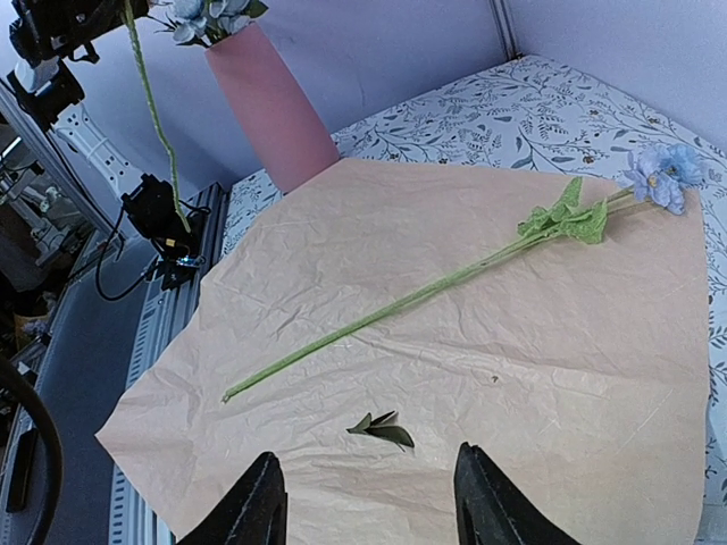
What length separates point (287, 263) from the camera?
0.453m

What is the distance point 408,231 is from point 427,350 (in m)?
0.159

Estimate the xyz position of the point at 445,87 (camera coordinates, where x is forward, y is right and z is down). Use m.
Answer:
(0.698, 0.159, -0.360)

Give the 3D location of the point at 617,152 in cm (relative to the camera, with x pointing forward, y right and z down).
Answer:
(40.2, 31.8, -14.8)

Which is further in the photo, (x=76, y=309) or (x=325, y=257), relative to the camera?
(x=76, y=309)

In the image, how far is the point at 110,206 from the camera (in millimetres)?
769

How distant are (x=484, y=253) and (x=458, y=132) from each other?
27.1 centimetres

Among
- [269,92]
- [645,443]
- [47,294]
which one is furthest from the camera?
[47,294]

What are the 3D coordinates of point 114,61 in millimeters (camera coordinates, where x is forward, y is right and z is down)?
(585, -504, -418)

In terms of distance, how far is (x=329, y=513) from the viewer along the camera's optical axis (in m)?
0.222

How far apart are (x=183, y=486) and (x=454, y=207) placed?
424 mm

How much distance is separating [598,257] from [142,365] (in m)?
0.582

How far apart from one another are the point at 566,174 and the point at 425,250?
0.199 meters

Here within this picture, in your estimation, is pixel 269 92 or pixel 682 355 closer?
pixel 682 355

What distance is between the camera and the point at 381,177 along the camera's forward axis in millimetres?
520

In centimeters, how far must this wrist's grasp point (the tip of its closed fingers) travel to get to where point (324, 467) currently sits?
21.2

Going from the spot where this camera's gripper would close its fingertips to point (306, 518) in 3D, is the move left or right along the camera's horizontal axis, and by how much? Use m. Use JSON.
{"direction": "left", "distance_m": 0.042}

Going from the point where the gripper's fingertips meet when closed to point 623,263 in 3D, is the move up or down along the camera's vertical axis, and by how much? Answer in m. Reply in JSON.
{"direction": "up", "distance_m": 0.058}

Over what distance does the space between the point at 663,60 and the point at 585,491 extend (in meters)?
0.535

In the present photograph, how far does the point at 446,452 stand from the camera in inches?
10.19

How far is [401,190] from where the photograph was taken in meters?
0.492

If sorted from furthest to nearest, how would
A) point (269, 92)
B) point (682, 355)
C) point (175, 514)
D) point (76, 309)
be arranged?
point (76, 309) > point (269, 92) > point (175, 514) > point (682, 355)

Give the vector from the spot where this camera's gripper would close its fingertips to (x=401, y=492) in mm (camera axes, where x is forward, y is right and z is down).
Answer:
(135, 23, 95)

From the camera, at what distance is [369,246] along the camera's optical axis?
0.444 meters

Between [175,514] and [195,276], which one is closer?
[175,514]

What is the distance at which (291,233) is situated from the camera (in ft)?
1.578

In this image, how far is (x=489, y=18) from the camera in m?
0.693
